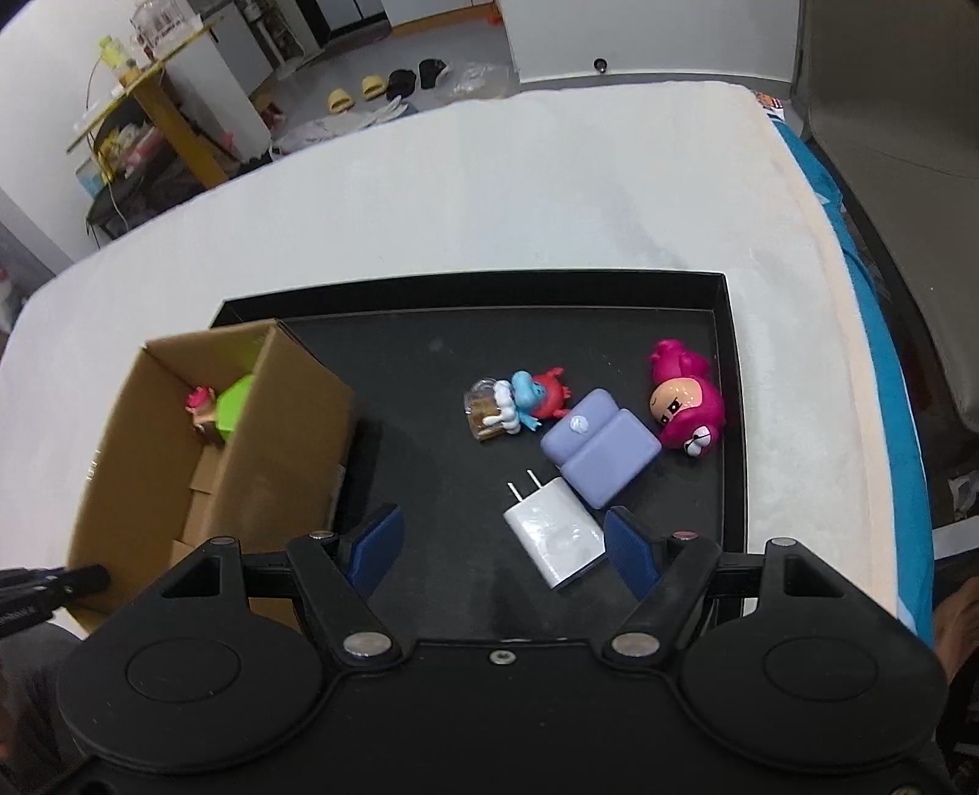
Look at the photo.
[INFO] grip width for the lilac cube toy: 4.4 centimetres.
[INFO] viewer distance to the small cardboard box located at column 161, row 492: 26.1 centimetres.
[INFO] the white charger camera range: 21.4 centimetres.
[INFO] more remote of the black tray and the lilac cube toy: The black tray.
